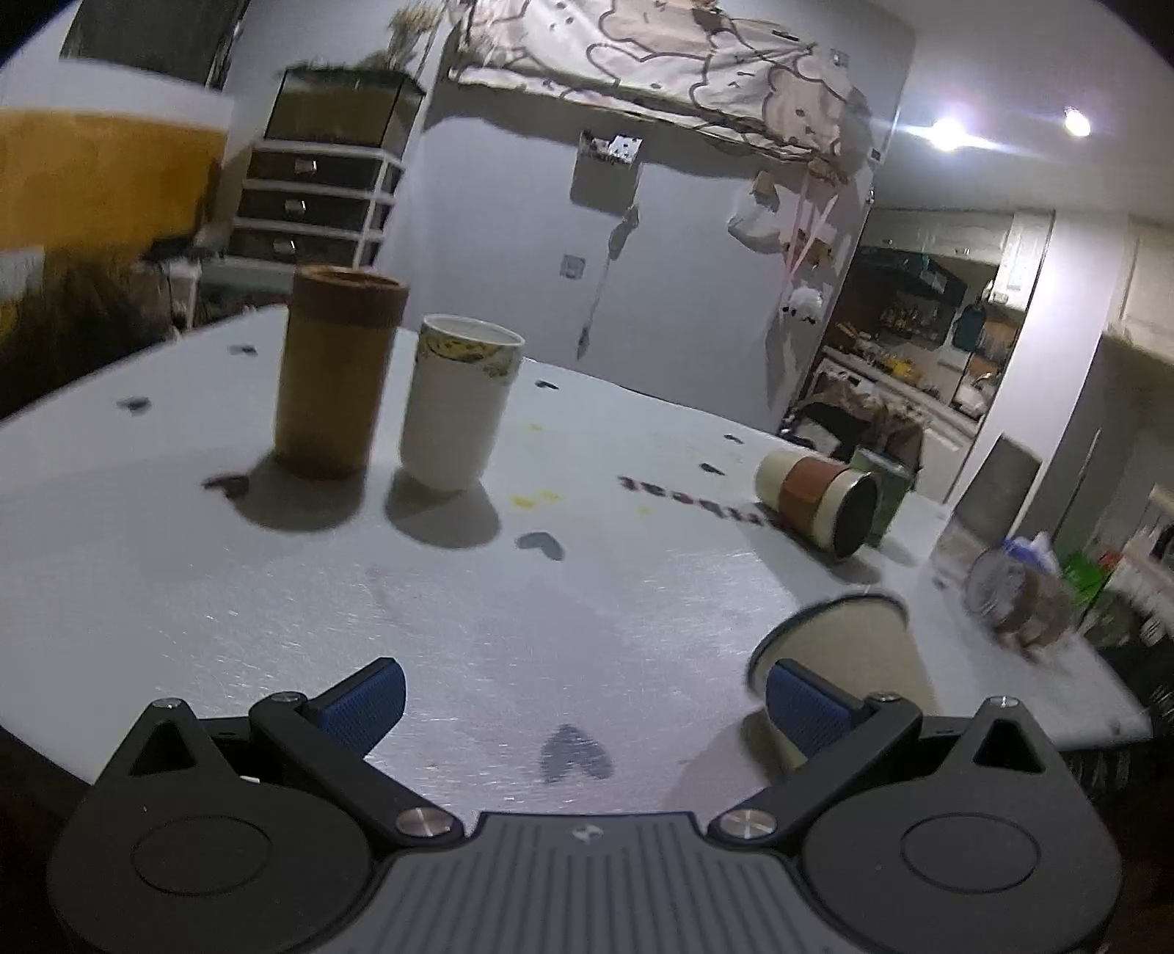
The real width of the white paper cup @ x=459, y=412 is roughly 5.8 cm.
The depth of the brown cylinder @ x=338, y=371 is 27.7 cm.
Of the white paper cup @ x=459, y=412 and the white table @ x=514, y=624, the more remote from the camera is the white paper cup.
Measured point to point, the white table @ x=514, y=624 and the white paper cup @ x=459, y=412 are 13.1 cm apart.
